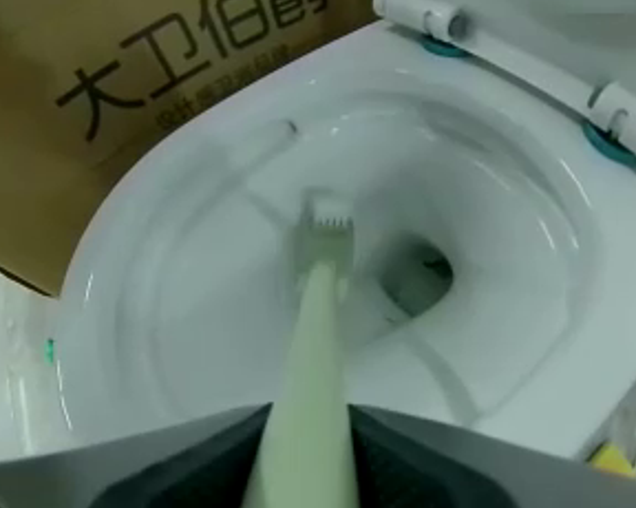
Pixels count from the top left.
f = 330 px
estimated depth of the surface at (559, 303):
191 millimetres
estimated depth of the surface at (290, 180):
341 millimetres
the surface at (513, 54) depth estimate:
210 millimetres
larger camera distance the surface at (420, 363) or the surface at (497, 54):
The surface at (420, 363)
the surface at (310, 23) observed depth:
372 millimetres
